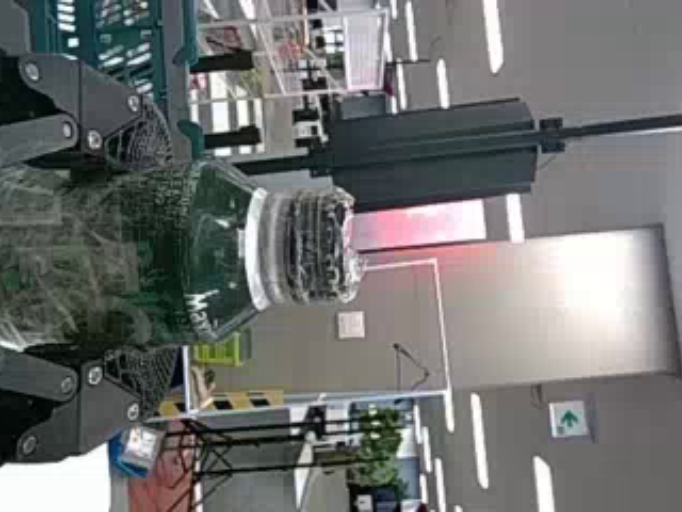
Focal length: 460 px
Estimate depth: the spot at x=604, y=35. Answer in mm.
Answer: 2594 mm
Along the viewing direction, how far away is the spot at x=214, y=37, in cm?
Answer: 200.5 cm
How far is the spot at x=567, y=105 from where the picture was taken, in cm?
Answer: 305.5 cm
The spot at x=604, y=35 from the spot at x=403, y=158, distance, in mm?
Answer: 1904 mm
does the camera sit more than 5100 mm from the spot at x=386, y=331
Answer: No
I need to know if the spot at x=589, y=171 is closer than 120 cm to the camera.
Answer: No
